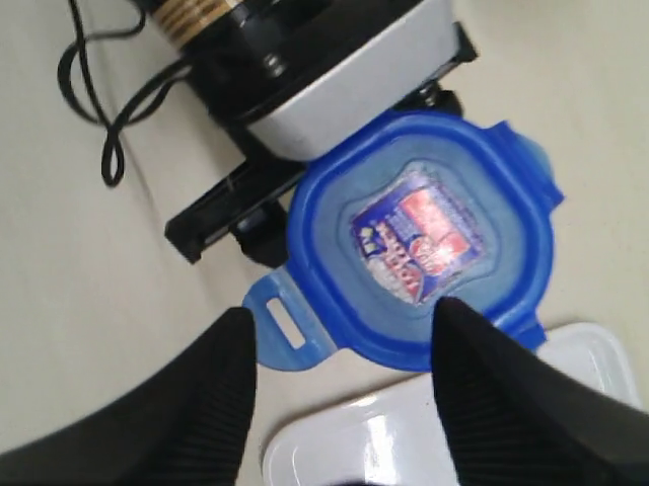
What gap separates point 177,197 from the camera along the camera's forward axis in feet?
1.115

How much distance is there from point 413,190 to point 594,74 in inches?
11.49

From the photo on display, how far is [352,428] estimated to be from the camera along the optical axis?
1.143ft

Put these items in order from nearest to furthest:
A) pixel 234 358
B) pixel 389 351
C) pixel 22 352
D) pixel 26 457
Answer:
pixel 26 457 < pixel 234 358 < pixel 389 351 < pixel 22 352

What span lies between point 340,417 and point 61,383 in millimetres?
184

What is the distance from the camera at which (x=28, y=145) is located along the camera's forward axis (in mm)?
330

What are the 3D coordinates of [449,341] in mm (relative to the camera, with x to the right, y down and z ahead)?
(26, 25, 104)

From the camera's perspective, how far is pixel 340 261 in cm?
17.8

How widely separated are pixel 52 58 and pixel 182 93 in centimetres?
8.6

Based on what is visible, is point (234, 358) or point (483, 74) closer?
point (234, 358)

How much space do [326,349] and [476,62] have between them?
275 millimetres

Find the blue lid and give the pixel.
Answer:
[421, 238]

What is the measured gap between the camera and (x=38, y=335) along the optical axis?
1.070 ft

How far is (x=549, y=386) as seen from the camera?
77 millimetres

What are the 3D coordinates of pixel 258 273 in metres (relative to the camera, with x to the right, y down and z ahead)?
(-0.045, 0.036, 0.345)

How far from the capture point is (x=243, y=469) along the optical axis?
1.112 ft

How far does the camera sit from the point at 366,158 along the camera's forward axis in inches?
7.00

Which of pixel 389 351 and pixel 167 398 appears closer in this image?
pixel 167 398
